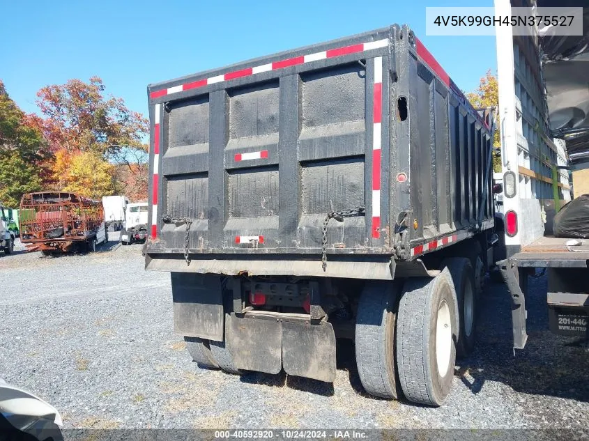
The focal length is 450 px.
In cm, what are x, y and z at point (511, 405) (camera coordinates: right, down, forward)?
(184, 157, 379)

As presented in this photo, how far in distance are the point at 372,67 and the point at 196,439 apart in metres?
3.13

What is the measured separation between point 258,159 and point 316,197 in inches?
24.8

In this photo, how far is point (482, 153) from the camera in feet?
23.0

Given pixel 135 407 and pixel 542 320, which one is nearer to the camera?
pixel 135 407

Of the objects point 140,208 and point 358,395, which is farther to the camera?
point 140,208

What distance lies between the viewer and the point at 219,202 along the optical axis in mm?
4062

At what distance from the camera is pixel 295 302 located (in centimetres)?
399

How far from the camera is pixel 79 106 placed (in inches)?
1469

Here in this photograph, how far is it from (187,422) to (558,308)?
3.14m

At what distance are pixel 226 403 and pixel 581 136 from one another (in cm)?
587

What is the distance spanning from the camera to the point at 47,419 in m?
2.49

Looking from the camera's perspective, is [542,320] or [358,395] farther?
[542,320]

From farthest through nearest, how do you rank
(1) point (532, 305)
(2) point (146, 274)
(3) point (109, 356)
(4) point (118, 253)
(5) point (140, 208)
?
(5) point (140, 208) > (4) point (118, 253) > (2) point (146, 274) > (1) point (532, 305) > (3) point (109, 356)

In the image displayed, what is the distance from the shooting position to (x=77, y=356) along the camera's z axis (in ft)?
18.1

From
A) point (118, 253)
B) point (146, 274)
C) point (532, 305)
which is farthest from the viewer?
point (118, 253)

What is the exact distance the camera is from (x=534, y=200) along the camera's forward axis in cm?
445

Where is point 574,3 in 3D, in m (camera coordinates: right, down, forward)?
(2.89, -2.25, 4.63)

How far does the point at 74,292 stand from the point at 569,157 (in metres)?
10.3

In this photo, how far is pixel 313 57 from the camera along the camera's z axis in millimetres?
3631

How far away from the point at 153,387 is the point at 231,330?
1.06m

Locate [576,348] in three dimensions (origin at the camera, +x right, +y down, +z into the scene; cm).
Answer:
(316, 143, 500)

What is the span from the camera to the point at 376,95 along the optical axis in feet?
11.1
